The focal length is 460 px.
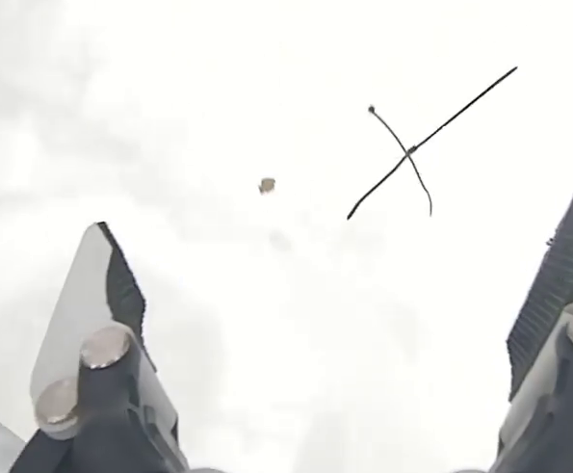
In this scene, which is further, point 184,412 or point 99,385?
point 184,412

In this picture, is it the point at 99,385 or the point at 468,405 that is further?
the point at 468,405

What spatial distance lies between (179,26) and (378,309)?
0.930 feet

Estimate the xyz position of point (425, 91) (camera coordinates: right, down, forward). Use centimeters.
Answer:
(10.9, -11.4, 35.9)

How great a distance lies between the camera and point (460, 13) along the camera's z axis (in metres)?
0.36

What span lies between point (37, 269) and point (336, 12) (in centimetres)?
30.4

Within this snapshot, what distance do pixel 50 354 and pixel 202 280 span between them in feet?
0.86

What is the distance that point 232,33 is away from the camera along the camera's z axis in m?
0.39

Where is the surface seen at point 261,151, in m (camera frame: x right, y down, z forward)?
(-0.021, -0.063, 0.370)

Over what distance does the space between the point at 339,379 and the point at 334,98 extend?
209 millimetres

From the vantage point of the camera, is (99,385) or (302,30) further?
(302,30)

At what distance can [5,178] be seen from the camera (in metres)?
0.39

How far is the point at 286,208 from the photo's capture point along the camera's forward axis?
1.185ft

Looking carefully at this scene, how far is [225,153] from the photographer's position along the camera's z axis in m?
0.37

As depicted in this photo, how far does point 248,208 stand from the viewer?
36.5cm

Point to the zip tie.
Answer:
[409, 152]

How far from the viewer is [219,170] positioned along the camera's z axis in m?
0.37

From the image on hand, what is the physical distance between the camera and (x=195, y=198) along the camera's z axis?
0.37 metres
